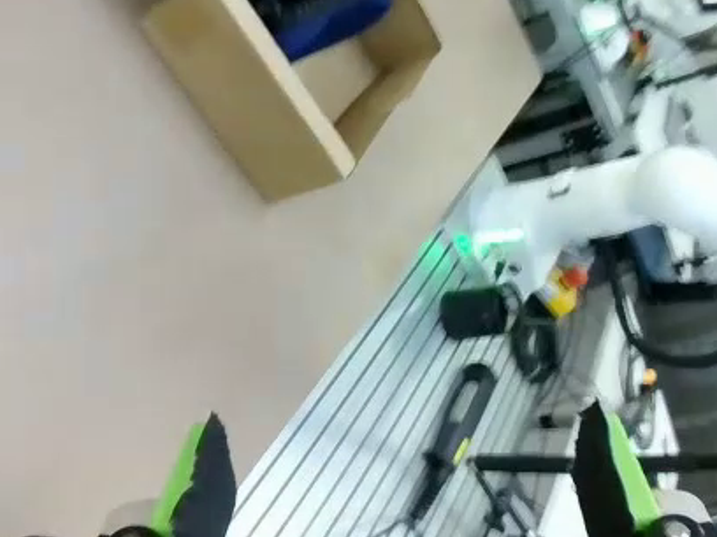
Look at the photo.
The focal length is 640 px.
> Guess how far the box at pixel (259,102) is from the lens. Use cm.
44.3
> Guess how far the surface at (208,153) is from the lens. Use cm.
47.9
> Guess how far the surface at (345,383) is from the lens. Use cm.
75.8
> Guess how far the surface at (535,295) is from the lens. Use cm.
110.5
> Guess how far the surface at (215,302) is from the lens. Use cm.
46.5
